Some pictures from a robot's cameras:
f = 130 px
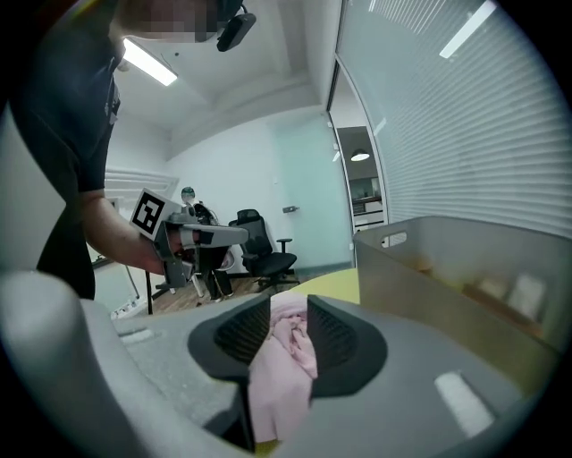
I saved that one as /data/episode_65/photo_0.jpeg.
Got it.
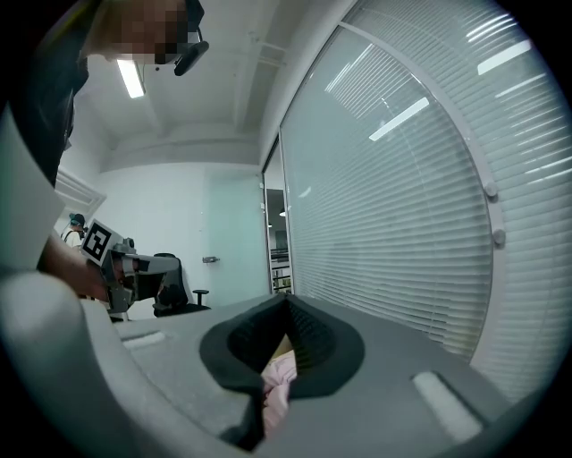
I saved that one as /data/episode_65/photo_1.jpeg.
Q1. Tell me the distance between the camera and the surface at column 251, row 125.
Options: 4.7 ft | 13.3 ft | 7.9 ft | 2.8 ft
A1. 7.9 ft

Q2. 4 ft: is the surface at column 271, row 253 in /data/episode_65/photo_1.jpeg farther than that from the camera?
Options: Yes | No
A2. Yes

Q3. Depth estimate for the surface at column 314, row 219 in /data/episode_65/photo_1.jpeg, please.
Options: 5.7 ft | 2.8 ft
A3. 2.8 ft

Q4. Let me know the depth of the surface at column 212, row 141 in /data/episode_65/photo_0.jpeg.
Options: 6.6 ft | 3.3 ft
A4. 6.6 ft

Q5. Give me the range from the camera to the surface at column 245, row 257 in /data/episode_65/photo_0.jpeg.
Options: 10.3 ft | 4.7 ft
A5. 4.7 ft

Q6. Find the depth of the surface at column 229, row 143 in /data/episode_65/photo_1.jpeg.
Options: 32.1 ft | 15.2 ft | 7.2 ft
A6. 7.2 ft

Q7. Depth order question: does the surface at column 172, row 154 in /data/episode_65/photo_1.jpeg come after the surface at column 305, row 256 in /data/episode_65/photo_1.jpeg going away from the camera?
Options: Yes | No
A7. Yes

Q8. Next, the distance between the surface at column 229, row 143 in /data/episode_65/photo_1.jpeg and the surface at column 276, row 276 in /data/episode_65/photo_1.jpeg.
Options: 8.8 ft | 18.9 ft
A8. 8.8 ft

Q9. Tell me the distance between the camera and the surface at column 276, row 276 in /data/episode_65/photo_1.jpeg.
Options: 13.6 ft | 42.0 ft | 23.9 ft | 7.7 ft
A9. 7.7 ft

